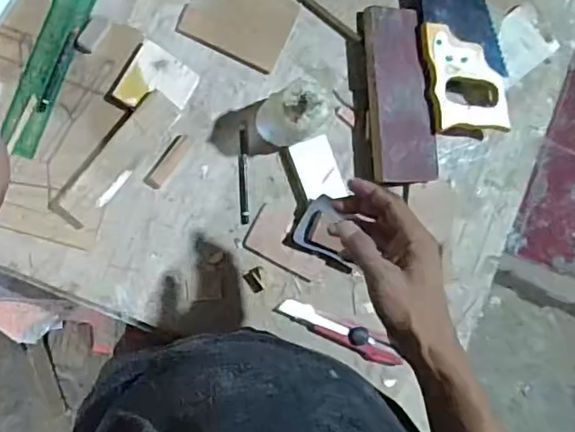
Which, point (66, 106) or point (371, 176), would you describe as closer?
point (66, 106)

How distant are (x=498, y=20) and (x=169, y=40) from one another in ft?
1.408

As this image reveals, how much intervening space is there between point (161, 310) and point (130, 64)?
0.298 metres

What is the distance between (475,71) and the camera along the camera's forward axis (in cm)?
72.6

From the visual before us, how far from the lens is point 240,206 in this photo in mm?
696

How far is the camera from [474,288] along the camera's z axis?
0.770 m

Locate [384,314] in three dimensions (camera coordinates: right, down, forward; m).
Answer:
(0.073, 0.076, 0.454)

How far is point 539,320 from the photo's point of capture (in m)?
1.531

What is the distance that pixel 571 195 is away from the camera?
147.2 centimetres

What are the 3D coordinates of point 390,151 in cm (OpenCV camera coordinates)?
(12.5, -8.1, 71.1)

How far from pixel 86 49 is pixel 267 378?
460 mm

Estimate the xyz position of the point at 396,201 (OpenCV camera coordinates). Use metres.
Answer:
(0.090, -0.014, 0.487)

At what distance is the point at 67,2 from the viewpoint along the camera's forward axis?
0.643 m

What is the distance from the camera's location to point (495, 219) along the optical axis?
30.91 inches

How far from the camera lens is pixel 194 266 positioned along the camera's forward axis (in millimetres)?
681

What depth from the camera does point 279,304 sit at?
0.705m

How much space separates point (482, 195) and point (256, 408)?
0.526 metres

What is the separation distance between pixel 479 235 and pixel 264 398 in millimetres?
491

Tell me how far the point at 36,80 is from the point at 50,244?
195 mm
